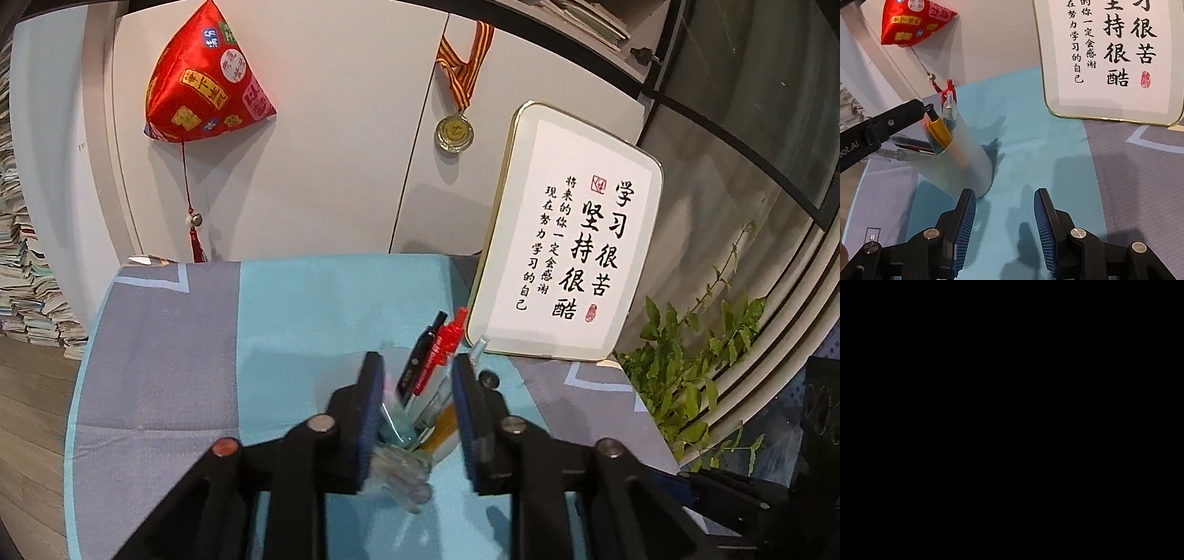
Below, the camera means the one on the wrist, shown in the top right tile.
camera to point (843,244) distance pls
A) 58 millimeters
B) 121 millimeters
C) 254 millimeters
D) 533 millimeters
C
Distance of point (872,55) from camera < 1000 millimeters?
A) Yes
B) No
A
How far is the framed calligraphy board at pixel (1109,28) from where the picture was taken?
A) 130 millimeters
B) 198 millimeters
B
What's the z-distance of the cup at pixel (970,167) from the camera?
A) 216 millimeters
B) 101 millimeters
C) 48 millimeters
A
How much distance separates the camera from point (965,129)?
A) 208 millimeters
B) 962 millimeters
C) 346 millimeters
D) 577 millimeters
A
